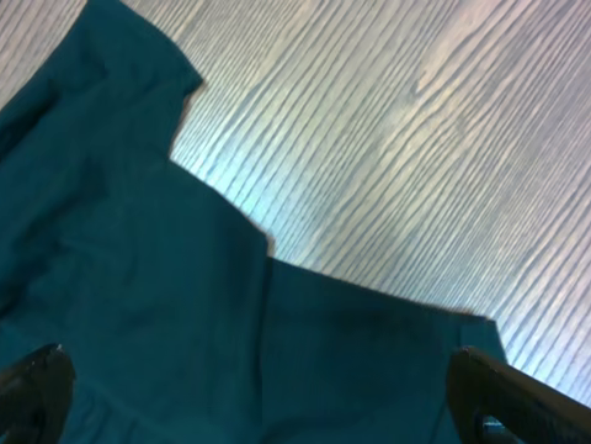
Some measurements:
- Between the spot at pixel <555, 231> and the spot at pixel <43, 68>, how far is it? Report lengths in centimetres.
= 47.7
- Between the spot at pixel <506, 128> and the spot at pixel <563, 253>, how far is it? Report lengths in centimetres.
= 11.8
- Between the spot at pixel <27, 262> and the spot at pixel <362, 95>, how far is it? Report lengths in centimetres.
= 32.8
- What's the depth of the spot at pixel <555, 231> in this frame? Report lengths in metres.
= 0.365
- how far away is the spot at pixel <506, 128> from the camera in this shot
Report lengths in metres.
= 0.367
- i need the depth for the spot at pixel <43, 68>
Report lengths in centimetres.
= 34.1
